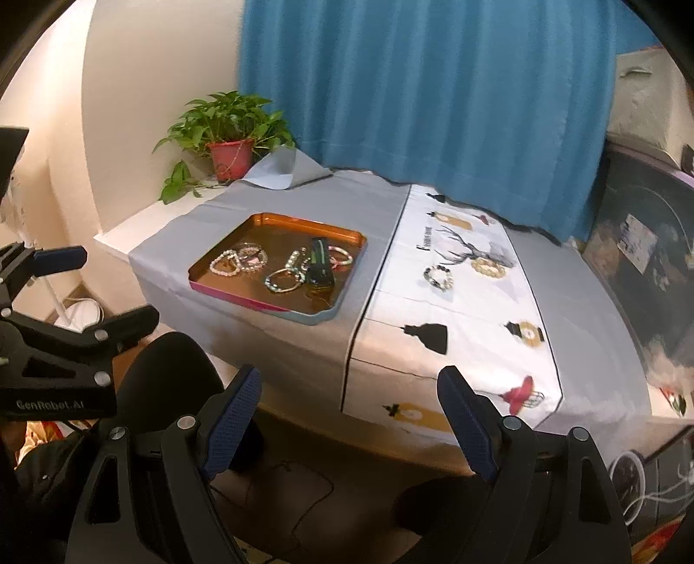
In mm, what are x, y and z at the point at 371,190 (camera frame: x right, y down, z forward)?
(72, -317, 777)

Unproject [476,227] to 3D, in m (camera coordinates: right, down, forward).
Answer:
(0.364, -0.187, 0.677)

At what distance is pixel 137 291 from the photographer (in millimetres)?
538

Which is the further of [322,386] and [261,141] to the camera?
[261,141]

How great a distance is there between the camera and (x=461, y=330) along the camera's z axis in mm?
364

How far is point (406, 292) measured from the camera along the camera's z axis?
419 millimetres

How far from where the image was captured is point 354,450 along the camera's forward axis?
69.4 centimetres

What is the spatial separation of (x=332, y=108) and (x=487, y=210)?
0.623 m

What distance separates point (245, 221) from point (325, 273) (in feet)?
0.836

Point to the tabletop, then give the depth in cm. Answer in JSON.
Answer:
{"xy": [303, 338], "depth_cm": 35.0}

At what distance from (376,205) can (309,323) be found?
456mm

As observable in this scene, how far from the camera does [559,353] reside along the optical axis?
33.8 cm

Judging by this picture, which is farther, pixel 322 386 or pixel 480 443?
pixel 322 386

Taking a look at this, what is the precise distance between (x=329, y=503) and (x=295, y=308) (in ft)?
1.924

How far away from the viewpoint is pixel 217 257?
442 millimetres

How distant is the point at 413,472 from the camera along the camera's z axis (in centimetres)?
64.2

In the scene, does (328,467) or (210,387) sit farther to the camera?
(328,467)

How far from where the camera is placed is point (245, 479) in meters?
0.581
